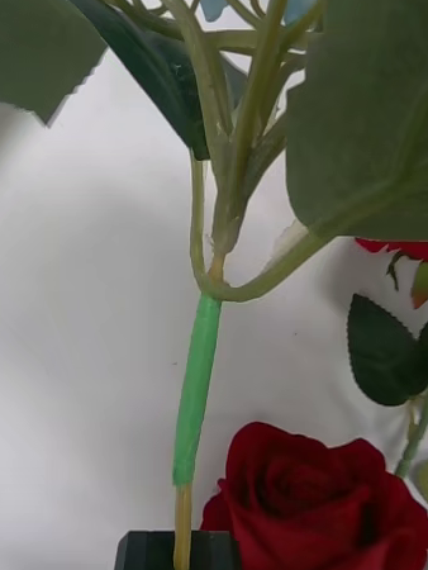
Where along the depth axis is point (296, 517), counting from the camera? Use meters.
It's about 0.186m away.
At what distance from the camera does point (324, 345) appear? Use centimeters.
Somewhere near 24.5cm.
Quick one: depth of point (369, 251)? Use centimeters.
25.1cm or so.
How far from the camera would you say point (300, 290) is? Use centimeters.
It's about 24.3cm away.
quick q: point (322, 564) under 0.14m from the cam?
No.
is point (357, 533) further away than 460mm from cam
No.
